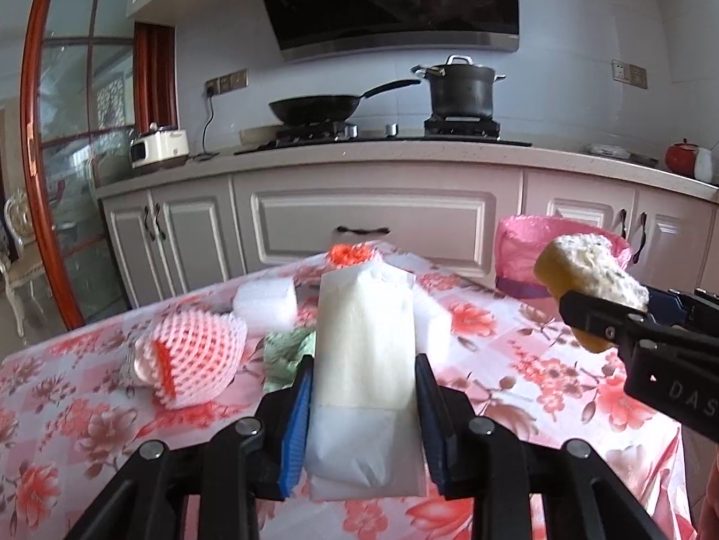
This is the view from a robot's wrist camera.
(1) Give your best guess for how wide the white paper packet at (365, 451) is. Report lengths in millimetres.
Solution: around 35 millimetres
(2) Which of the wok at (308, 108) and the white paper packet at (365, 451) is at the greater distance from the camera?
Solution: the wok
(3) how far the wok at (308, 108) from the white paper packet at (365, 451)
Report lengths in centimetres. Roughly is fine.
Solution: around 100 centimetres
